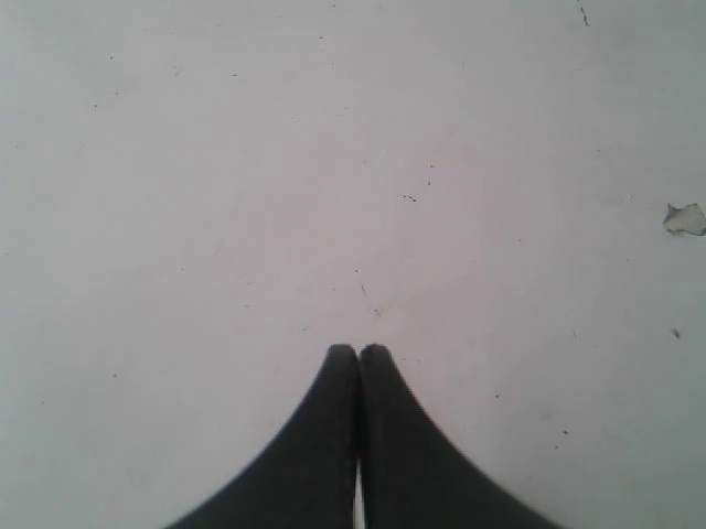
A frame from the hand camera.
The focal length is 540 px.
From where the picture was taken, the spot at pixel (x=402, y=129) is about 36.7 cm away.
A straight line from the spot at pixel (x=145, y=53) to the spot at pixel (x=509, y=186) would be 36.1 cm long.
Between the spot at pixel (x=29, y=427) and the spot at pixel (x=68, y=44), the one closer to the camera is the spot at pixel (x=29, y=427).
The spot at pixel (x=158, y=346) appears at a camera distance of 28.0 cm.
The spot at pixel (x=145, y=53) appears at a camera distance of 49.8 cm.
Between the spot at pixel (x=509, y=186) and the spot at pixel (x=159, y=29), the one more in the foreground is the spot at pixel (x=509, y=186).
Between the spot at pixel (x=158, y=346) and the spot at pixel (x=159, y=29), the distance is 36.6 cm.
